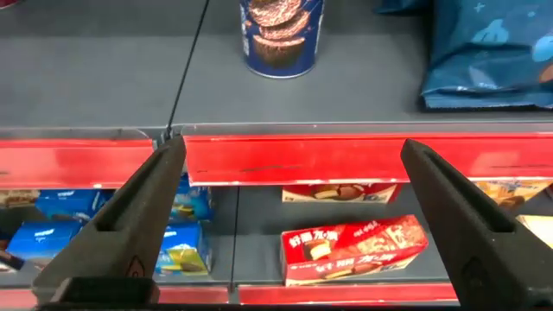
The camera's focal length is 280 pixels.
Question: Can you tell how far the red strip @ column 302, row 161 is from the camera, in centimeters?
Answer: 21.3

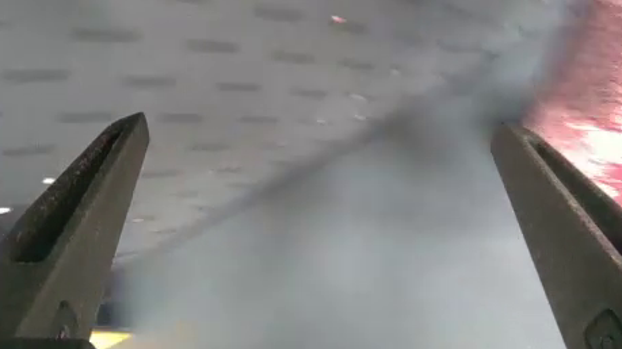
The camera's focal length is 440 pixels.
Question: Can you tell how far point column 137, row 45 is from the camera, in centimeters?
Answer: 14.7

